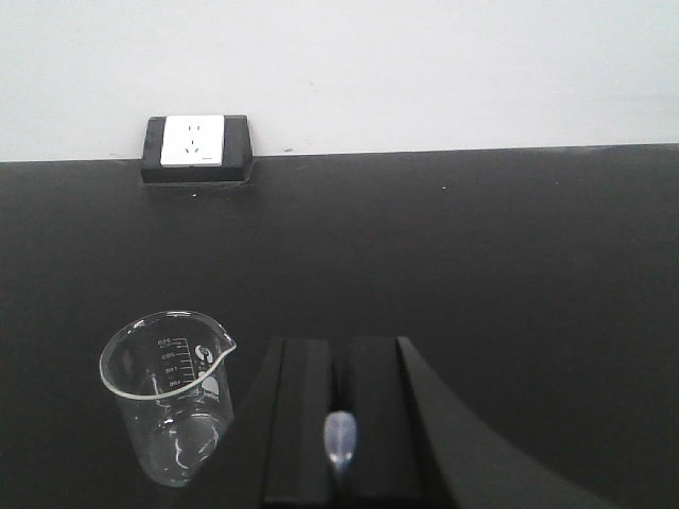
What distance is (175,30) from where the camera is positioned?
71.5 centimetres

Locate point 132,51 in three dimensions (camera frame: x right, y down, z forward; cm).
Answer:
(-28.4, -25.8, 72.9)

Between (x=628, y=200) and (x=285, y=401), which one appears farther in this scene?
(x=628, y=200)

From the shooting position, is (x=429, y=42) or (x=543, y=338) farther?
(x=429, y=42)

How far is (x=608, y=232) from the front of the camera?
600mm

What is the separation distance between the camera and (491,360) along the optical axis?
438mm

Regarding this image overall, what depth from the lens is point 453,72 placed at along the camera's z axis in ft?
2.451

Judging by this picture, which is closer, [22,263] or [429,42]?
[22,263]

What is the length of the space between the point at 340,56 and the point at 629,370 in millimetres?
529

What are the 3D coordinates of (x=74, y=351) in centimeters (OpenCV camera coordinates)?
(-22.8, 9.9, 45.8)

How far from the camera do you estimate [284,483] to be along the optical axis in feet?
0.237

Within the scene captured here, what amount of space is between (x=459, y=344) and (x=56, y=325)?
367 millimetres

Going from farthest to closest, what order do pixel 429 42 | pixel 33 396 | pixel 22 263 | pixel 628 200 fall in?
pixel 429 42 > pixel 628 200 > pixel 22 263 > pixel 33 396

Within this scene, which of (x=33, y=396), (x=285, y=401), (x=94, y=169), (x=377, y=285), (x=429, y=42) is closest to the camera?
(x=285, y=401)

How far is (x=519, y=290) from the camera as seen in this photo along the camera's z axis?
1.694 ft

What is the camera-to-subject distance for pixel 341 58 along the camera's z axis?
29.00 inches

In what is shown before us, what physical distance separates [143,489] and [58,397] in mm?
121

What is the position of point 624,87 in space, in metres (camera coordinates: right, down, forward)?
(0.412, -0.216, 0.759)

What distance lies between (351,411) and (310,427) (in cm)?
1.0

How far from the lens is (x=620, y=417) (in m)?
0.386

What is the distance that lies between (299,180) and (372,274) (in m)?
0.244

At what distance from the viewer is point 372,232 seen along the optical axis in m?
0.613

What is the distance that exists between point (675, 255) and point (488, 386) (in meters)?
0.297
